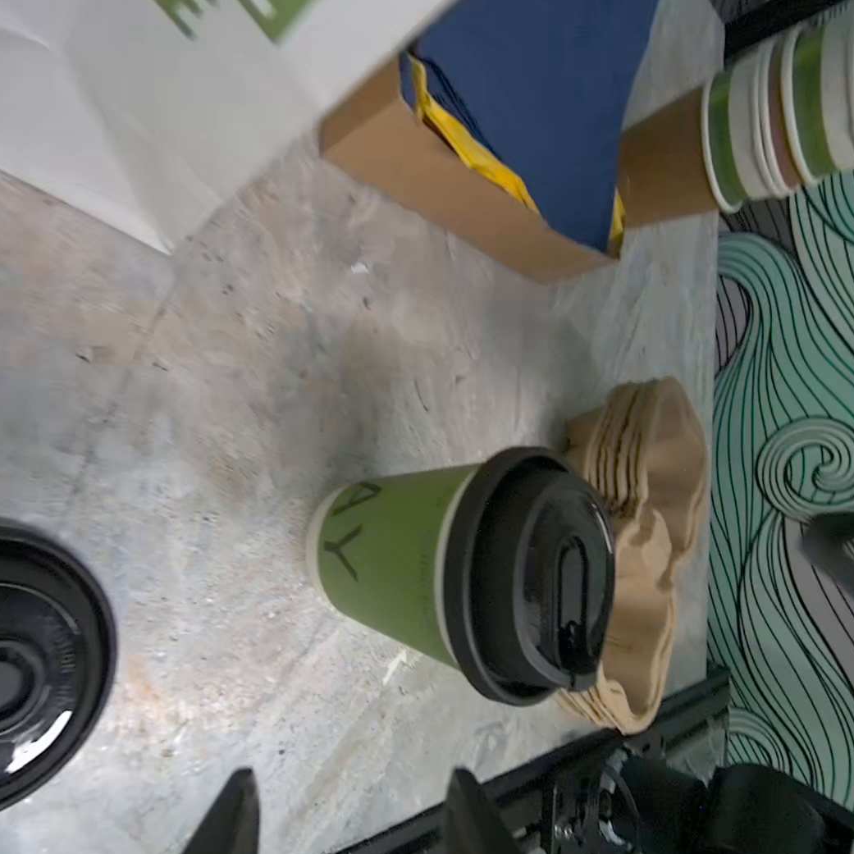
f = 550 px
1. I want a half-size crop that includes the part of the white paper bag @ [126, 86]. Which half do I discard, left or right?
right
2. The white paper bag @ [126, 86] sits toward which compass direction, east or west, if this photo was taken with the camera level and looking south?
east
